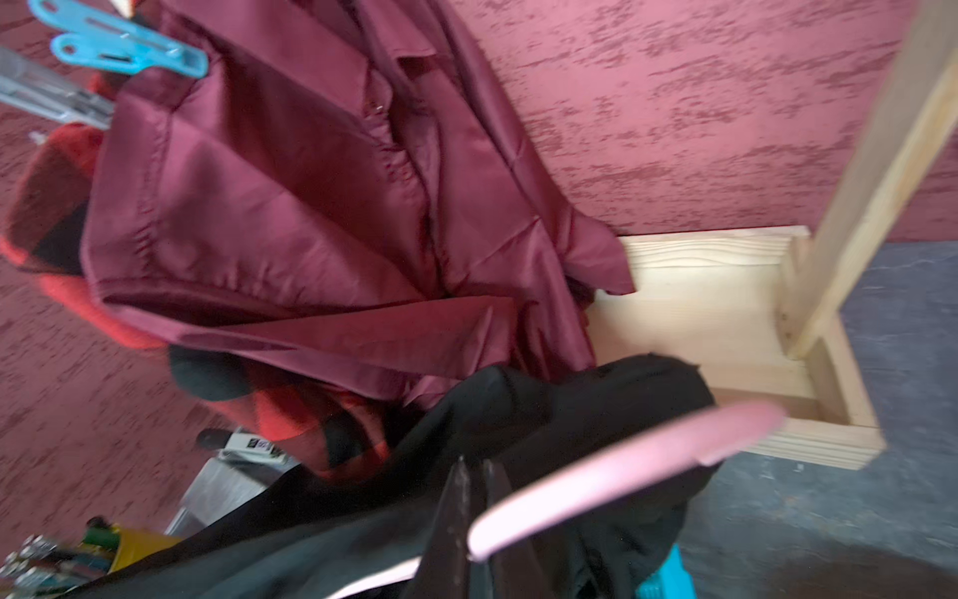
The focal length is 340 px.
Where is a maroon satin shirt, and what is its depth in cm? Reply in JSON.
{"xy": [334, 225], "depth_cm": 21.9}
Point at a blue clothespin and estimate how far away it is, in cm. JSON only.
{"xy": [105, 42], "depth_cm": 15.6}
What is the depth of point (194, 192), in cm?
16.6
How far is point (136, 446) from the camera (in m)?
0.544
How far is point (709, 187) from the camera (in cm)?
41.7
